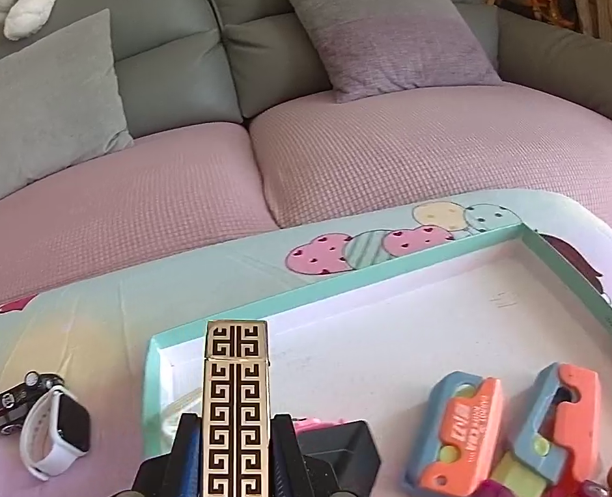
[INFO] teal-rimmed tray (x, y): (564, 270)
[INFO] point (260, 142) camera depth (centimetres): 74.7
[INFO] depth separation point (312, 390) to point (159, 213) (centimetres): 25.2
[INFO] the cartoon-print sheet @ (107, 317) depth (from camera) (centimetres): 30.9
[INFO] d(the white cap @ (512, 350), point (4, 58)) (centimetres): No white cap visible.
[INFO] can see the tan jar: No.
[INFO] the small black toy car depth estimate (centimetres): 21.1
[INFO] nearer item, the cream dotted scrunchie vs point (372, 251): Not in frame.
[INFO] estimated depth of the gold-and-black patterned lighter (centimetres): 9.7
